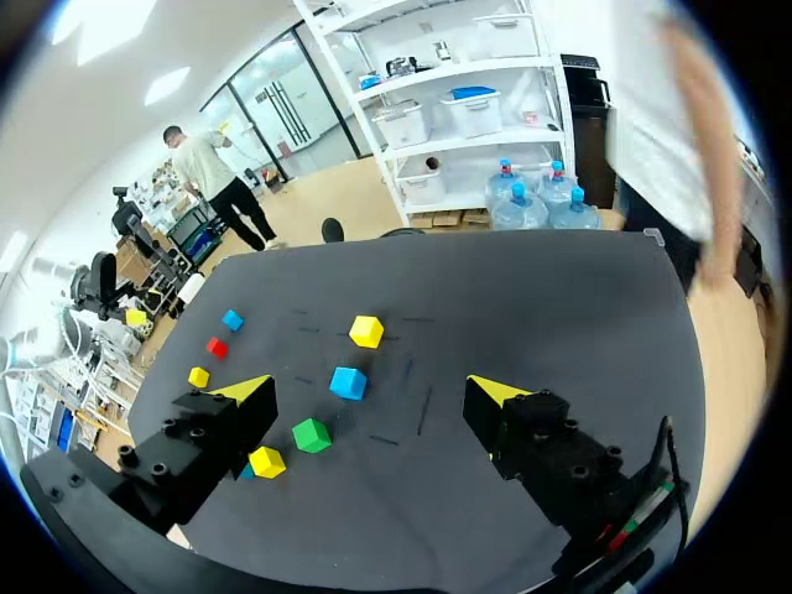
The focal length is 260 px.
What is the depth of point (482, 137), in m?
1.128
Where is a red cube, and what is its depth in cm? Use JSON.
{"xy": [215, 347], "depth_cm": 43.8}
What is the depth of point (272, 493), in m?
0.235
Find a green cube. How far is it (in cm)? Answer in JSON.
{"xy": [312, 438], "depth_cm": 24.8}
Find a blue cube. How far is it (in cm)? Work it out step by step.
Pixel: (348, 384)
Opposite edges: (331, 379), (364, 387)
Apparent size = sqrt((364 - 331)^2 + (387 - 379)^2) = 34 px
Actual size: about 3.9 cm
Depth = focal length * actual size / apparent size = 260 * 3.9 / 34 = 29.8 cm
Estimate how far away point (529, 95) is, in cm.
109.9
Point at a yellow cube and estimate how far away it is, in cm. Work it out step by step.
Pixel: (366, 331)
Opposite edges: (351, 329), (381, 334)
Apparent size = sqrt((381 - 351)^2 + (334 - 329)^2) = 30 px
Actual size: about 4.0 cm
Depth = focal length * actual size / apparent size = 260 * 4.0 / 30 = 34.7 cm
